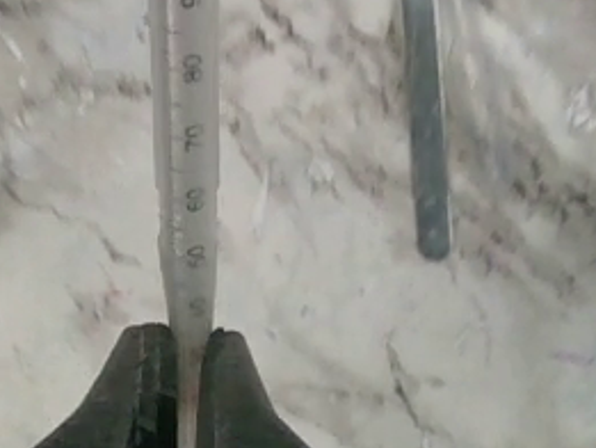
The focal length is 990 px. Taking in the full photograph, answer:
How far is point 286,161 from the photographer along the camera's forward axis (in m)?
0.268

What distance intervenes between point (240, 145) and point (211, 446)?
0.583 ft

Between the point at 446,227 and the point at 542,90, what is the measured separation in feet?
0.141

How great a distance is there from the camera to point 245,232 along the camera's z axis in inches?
10.71

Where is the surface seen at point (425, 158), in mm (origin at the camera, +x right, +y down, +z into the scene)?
(33, -17, 264)

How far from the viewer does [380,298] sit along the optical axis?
27.2 centimetres

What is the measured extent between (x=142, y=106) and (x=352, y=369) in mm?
92

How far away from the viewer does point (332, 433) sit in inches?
11.00

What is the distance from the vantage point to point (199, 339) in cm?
13.5

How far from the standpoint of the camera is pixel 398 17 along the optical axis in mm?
259

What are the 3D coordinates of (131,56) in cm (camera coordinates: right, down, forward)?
(-4.6, -4.6, 26.7)

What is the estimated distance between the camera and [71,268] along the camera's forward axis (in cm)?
27.9

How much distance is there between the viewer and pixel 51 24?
267 mm

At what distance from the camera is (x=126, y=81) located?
0.268 meters

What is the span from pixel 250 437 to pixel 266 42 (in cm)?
17.9

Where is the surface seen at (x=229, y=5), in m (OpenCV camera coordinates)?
(-0.019, -0.058, 0.262)

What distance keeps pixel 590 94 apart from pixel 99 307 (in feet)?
0.474
